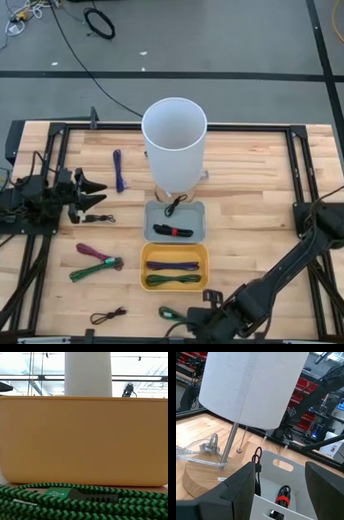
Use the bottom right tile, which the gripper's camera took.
Question: Which one, up or down in the camera frame, makes the tool point straight at the tray at (280, 470)?
Answer: down

Question: Report the distance the tray at (280, 470) lies ahead of the fingertips along the gripper's heading. Answer in metres.
Answer: 0.302

